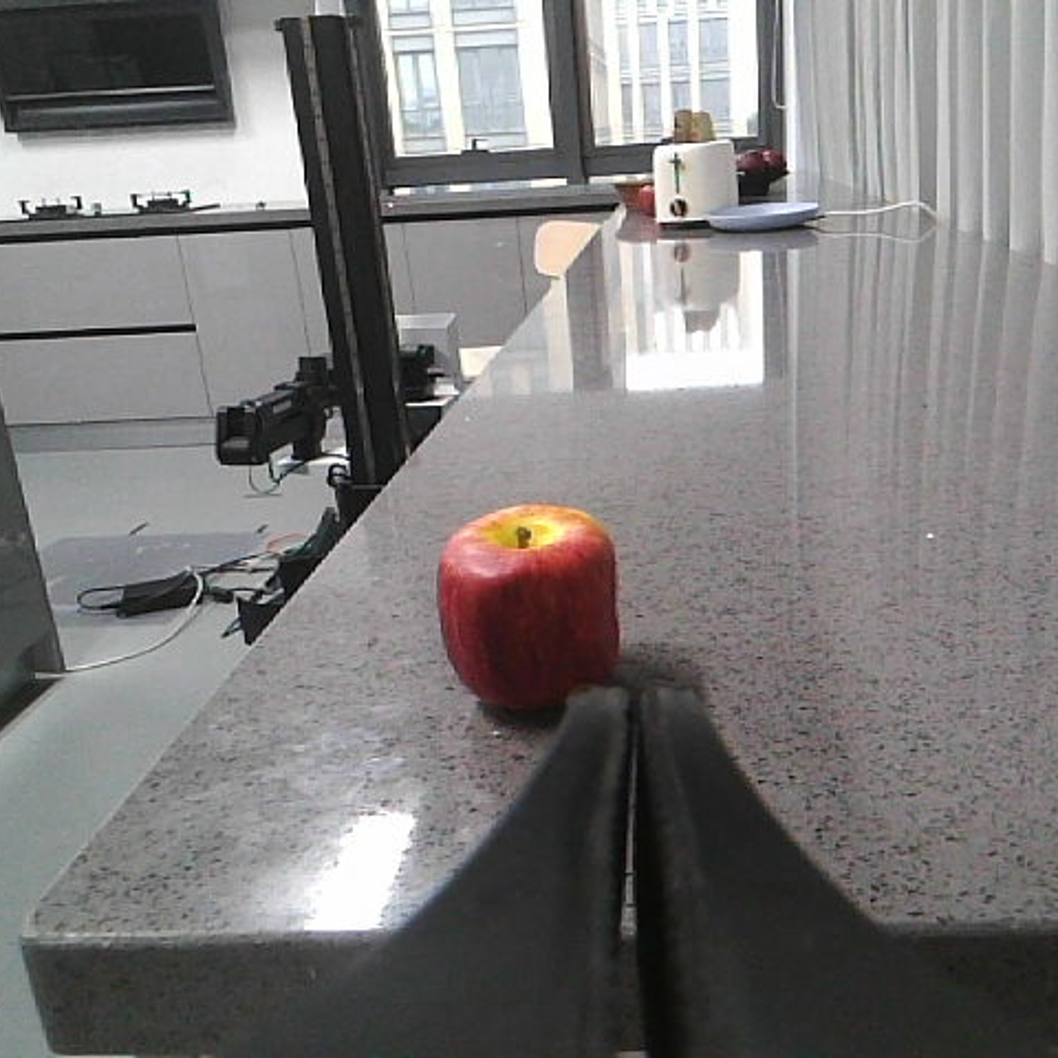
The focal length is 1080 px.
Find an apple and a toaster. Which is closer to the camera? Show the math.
Apple: at (530, 607), depth ≈ 37.0 cm
Toaster: at (691, 184), depth ≈ 224.0 cm
Compare the depths: 37.0 < 224.0
Closer to the camera: apple
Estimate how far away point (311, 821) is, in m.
0.347
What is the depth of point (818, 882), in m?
0.081
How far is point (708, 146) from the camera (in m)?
2.216
